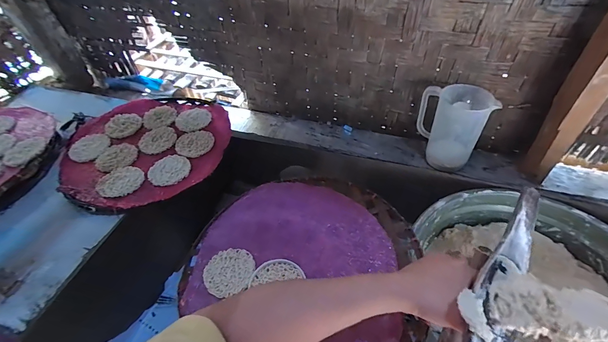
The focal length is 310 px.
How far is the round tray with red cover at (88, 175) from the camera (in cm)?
68.1
